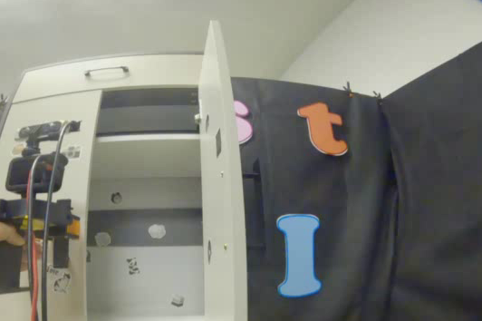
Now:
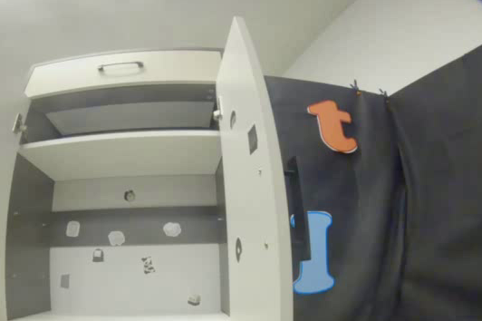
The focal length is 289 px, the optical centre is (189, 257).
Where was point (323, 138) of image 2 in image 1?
[313, 140]
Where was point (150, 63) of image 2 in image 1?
[135, 67]
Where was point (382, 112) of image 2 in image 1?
[375, 114]
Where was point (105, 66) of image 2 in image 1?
[92, 71]
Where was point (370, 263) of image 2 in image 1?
[358, 266]
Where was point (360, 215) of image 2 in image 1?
[348, 218]
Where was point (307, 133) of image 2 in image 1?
[297, 136]
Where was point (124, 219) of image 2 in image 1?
[110, 221]
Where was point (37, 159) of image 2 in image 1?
hidden
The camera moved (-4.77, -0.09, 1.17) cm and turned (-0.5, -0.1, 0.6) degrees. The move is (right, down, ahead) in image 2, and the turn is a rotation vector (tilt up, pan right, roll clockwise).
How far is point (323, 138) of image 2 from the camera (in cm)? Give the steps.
Match in image 1: (313, 140)
Lens distortion: too large to triangulate
Depth ≈ 98.0 cm
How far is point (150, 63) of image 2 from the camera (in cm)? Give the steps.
Match in image 1: (135, 67)
Lens distortion: too large to triangulate
Depth ≈ 58.7 cm
